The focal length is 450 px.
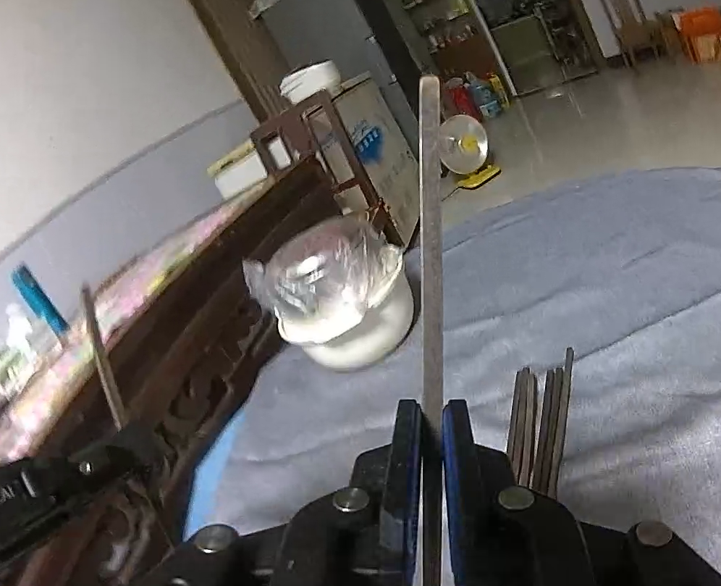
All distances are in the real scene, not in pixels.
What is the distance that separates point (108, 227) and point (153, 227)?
0.740 ft

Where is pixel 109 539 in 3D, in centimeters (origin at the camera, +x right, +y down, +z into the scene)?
(-31.6, 29.0, 41.5)

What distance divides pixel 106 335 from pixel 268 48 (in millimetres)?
2713

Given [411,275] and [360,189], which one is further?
[360,189]

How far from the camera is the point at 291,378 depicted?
60.9 cm

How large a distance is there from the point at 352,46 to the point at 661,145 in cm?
197.5

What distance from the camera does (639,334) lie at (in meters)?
0.346

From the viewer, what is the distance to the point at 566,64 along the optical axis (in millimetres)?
3982

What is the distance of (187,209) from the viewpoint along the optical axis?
1886mm

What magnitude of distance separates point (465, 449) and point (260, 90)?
279.5 cm

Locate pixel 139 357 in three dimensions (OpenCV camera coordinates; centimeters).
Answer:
(-29.3, 8.2, 52.8)

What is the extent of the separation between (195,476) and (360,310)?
322mm

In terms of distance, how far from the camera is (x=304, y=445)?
0.478m

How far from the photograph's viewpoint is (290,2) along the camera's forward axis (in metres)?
2.496

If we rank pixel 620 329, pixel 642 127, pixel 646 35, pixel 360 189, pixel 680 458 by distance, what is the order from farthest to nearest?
pixel 646 35 > pixel 642 127 > pixel 360 189 > pixel 620 329 > pixel 680 458

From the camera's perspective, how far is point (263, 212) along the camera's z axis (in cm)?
79.2

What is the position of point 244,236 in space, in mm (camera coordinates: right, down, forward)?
(-201, -95, 741)

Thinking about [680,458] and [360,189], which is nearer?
[680,458]

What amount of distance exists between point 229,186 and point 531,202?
4.902ft

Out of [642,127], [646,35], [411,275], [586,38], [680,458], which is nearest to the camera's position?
[680,458]

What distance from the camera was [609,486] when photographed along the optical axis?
0.840 ft

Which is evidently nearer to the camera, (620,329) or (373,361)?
(620,329)

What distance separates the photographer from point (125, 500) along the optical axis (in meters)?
0.458
